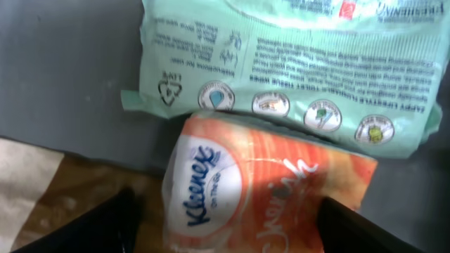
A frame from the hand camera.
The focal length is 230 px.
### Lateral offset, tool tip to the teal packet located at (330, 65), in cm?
Should be 4.0cm right.

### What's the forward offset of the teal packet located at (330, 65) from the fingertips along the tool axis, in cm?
1.5cm or so.

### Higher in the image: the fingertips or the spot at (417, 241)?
The fingertips are higher in the image.

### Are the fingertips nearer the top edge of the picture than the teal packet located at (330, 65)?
No.

